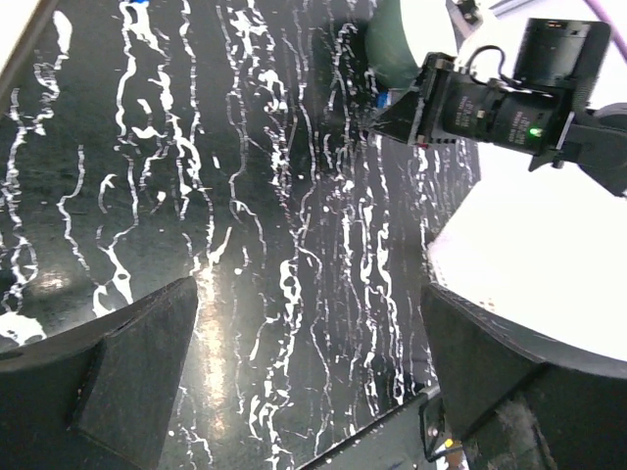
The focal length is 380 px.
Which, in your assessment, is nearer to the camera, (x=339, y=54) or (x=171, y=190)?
(x=171, y=190)

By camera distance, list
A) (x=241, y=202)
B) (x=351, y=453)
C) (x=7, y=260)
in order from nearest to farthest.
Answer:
1. (x=7, y=260)
2. (x=241, y=202)
3. (x=351, y=453)

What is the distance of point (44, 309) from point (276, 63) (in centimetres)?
30.1

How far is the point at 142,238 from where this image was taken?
0.901ft

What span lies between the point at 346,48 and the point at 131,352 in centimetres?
47.7

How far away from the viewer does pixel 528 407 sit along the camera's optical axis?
0.249ft

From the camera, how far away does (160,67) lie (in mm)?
294

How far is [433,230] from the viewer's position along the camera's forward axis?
618 millimetres

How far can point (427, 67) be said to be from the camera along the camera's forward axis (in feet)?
1.314

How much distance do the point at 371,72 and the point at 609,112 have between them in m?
0.287

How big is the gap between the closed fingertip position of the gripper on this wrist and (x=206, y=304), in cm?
18.4

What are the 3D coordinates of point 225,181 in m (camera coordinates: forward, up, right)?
(0.331, 0.049, -0.077)

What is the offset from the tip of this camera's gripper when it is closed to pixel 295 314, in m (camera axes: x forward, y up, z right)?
(0.230, -0.056, -0.017)

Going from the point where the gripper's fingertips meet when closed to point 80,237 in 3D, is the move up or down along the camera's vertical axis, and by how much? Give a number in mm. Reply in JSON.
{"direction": "up", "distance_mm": 20}

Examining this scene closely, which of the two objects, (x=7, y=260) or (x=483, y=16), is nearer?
(x=7, y=260)

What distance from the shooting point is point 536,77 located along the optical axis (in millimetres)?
324

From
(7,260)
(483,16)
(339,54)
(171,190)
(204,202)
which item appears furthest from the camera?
(339,54)

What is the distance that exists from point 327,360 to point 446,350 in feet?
1.006

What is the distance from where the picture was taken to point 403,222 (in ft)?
1.799

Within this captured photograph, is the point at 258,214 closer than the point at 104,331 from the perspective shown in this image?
No

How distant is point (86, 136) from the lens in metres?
0.253

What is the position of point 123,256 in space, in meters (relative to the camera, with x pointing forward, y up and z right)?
(0.265, -0.012, -0.133)

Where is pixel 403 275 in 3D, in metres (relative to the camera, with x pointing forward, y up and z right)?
(0.537, -0.052, 0.124)

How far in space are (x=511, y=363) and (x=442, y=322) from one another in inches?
1.66

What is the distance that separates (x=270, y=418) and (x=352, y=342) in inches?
5.26

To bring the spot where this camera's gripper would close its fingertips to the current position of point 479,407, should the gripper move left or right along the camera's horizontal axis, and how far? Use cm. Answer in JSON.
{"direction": "right", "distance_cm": 4.4}

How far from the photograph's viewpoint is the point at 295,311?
1.247 ft
